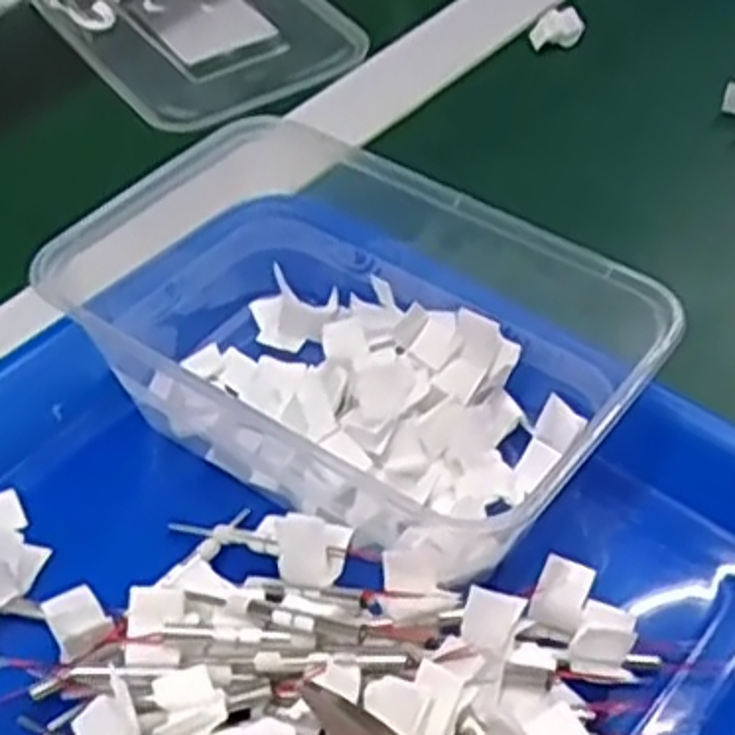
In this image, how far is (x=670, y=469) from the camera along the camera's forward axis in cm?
34.3

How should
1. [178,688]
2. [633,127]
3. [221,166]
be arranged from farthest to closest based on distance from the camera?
1. [633,127]
2. [221,166]
3. [178,688]

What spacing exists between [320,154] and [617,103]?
178 millimetres

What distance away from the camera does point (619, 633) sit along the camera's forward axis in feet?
0.948

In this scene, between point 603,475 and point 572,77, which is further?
point 572,77

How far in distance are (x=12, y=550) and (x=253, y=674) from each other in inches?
3.23

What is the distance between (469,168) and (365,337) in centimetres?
19.9

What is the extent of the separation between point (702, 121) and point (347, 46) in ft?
0.550

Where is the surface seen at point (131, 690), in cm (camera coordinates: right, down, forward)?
(-5.9, 8.1, 28.2)

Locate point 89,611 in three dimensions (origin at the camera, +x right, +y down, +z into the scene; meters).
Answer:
(-0.075, 0.066, 0.303)

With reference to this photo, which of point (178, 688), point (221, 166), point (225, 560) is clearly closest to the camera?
point (178, 688)

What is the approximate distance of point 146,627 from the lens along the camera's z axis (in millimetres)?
290

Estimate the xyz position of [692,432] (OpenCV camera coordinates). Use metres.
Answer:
(0.098, 0.020, 0.338)

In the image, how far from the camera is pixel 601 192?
0.508 meters

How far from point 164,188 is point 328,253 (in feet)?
0.205

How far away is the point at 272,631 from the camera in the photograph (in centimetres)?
28.7

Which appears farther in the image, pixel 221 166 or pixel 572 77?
pixel 572 77

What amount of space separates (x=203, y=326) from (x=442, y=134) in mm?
199

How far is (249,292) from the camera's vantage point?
40.7 cm

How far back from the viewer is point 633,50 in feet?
1.643

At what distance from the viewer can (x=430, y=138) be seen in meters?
0.549

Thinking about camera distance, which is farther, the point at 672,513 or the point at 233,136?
the point at 233,136

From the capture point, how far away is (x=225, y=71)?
20.84 inches
